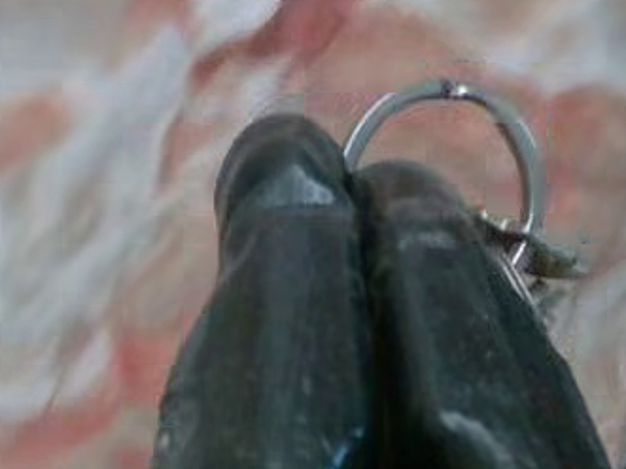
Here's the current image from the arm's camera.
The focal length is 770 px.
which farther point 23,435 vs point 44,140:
point 23,435
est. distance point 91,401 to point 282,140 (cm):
23
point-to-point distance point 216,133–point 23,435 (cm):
14
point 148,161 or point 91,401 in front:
point 148,161
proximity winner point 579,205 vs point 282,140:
point 282,140
